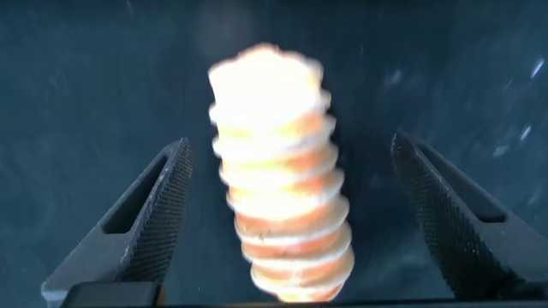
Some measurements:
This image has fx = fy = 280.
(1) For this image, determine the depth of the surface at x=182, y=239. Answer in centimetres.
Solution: The camera is 17.9 centimetres from the surface at x=182, y=239.
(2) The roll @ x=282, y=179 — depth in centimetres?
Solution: Depth: 12.9 centimetres.
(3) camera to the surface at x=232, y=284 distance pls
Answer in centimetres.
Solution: Roughly 19.0 centimetres from the viewpoint.
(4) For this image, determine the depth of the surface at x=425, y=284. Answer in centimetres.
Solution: The depth is 19.5 centimetres.
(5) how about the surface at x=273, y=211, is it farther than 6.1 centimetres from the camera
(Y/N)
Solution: Y
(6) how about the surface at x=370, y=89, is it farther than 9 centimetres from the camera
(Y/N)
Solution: Y
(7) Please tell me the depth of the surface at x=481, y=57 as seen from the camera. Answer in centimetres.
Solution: The surface at x=481, y=57 sits about 15.1 centimetres away.
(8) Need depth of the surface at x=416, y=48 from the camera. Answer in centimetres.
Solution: The depth is 14.9 centimetres.
